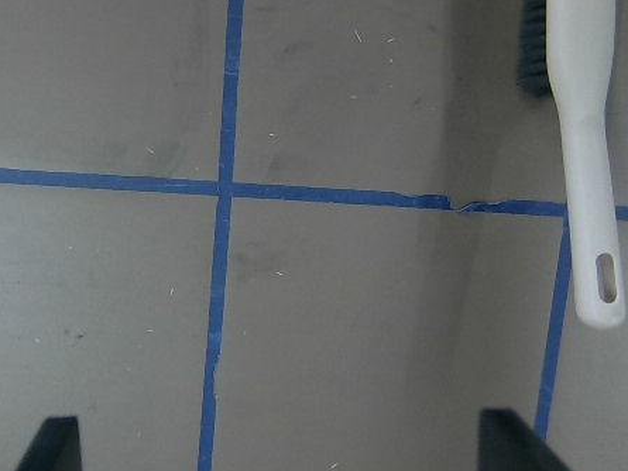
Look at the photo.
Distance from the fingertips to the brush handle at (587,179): 29.9 cm.
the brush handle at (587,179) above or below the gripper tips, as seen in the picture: Above.
